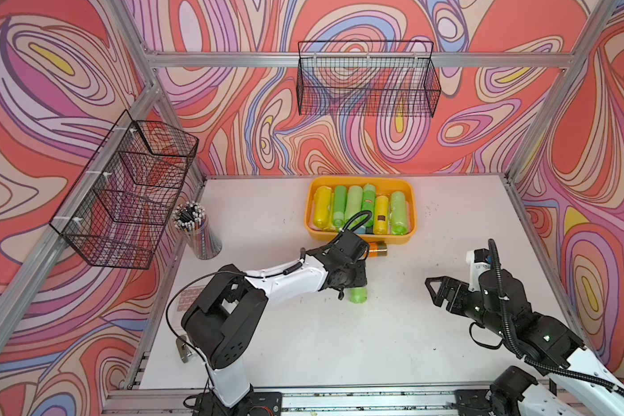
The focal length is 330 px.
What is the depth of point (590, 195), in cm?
87.1
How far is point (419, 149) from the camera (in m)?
1.182
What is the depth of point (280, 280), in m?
0.541
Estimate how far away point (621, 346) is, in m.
0.782
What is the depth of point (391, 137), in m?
1.141
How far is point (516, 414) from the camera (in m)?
0.654
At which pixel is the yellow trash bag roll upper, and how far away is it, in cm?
(322, 202), 104.2 cm
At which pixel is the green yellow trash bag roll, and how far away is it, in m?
(381, 223), 0.990 m
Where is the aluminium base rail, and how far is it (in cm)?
(372, 412), 75.8 cm
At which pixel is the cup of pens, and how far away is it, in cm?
(191, 220), 87.1 cm
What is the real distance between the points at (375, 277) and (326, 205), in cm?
26.6
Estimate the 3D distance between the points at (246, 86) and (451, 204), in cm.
78.0
